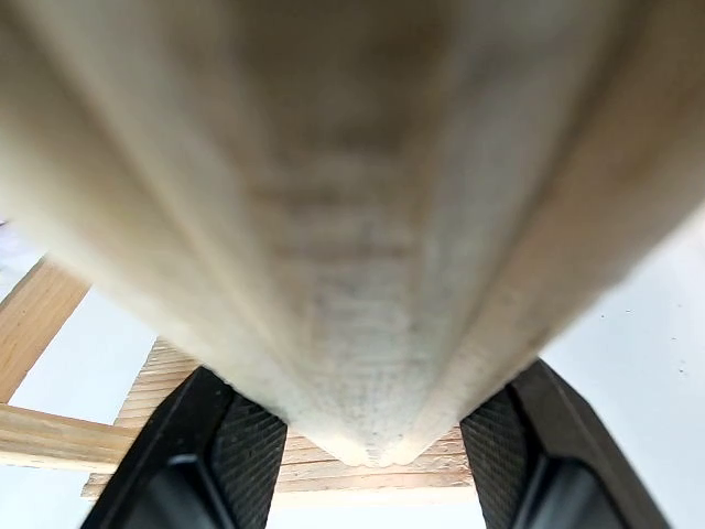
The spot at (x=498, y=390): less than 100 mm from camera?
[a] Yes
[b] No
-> a
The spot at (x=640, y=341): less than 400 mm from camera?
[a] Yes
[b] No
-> a
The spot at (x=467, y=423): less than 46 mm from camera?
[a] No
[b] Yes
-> a
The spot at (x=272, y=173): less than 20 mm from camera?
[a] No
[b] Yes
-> a
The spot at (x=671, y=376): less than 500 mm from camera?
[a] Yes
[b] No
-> a
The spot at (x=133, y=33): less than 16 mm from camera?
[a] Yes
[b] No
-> b
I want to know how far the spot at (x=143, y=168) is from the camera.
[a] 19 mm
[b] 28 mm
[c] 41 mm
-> c
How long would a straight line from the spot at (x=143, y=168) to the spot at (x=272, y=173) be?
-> 16 mm
